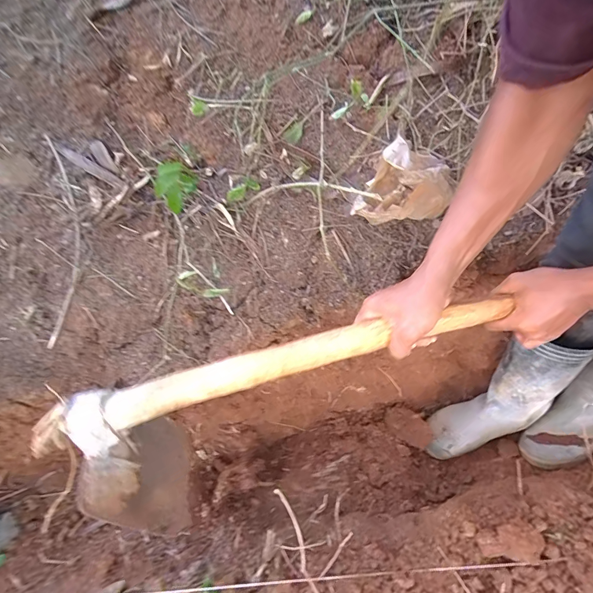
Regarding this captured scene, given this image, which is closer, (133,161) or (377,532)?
(377,532)

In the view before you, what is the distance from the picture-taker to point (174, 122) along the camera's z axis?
643 millimetres

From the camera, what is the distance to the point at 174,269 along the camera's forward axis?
59.2 centimetres

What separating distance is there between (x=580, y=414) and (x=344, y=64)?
33.69 inches

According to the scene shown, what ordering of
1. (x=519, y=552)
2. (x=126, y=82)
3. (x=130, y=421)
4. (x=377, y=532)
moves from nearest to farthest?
1. (x=130, y=421)
2. (x=519, y=552)
3. (x=377, y=532)
4. (x=126, y=82)

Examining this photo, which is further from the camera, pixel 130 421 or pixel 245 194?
pixel 245 194

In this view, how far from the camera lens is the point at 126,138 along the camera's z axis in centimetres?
64.0

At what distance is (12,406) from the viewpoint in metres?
0.589

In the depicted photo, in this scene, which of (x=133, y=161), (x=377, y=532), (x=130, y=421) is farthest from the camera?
(x=133, y=161)

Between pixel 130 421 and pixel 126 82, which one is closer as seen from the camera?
pixel 130 421

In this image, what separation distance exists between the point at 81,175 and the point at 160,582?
70.6cm

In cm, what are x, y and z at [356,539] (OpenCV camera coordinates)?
(9.4, 37.7, 52.5)

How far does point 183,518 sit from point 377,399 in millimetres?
456

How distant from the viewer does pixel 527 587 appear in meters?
0.467

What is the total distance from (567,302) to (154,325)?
2.039 ft

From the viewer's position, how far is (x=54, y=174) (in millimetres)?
635

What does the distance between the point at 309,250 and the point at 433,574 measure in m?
0.515

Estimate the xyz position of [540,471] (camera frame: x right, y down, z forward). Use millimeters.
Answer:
(499, 359, 691)

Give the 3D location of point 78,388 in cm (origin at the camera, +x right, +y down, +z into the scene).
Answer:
(-39.1, 16.5, 60.5)

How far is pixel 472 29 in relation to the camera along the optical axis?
66.3 cm

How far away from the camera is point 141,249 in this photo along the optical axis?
0.597 metres

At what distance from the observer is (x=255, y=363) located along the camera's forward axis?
401mm

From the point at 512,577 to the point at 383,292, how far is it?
453 mm
